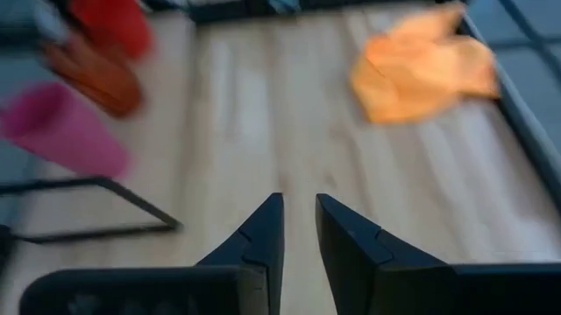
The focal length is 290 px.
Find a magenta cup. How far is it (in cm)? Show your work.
Pixel: (65, 131)
Endpoints: (52, 161), (82, 101)
Size in pixels = √((82 - 52)² + (161 - 101)²) = 67 px
Actual size ≈ 7.2 cm
Distance from the camera = focal length × actual size / size in pixels = 290 × 7.2 / 67 = 31.2 cm
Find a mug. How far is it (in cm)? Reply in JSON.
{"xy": [115, 21], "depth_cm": 42.8}
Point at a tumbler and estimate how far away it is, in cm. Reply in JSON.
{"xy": [92, 74], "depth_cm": 37.1}
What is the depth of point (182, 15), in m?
0.55
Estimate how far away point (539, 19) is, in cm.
175.3
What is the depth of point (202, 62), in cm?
54.8
